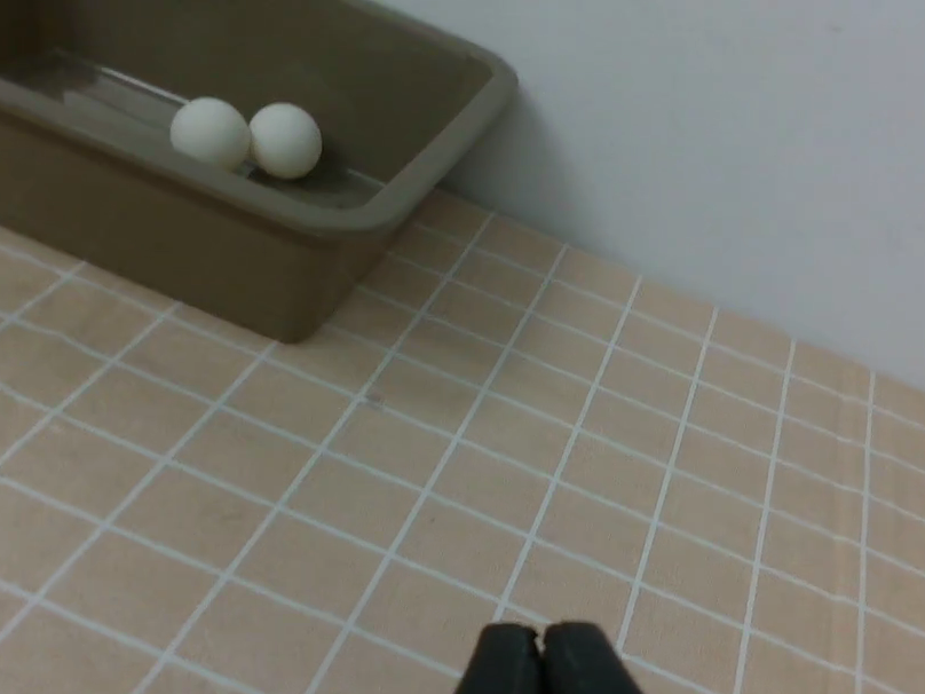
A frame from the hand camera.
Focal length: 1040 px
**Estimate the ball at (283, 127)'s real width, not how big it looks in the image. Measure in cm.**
3.7

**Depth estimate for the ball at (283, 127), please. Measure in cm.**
56.2

